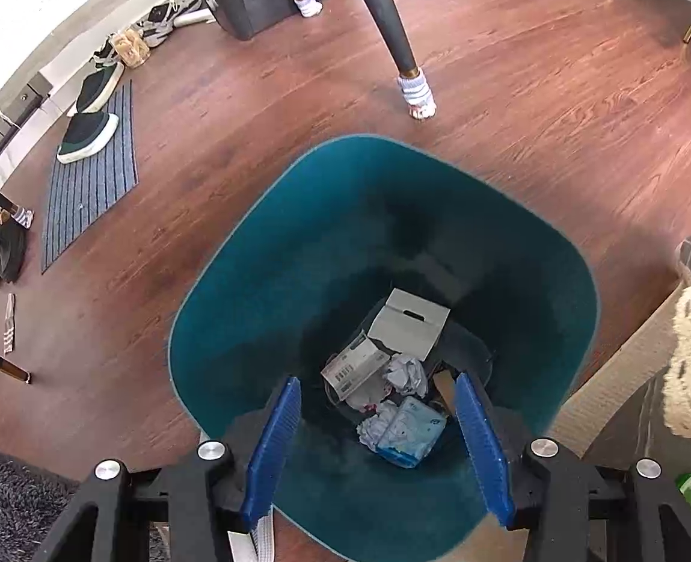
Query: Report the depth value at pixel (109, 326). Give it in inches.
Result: 24
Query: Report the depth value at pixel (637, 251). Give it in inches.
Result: 17
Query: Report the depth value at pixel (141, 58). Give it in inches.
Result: 38
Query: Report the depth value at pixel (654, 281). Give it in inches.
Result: 16
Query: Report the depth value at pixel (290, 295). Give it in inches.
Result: 13
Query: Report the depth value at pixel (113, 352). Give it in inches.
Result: 23
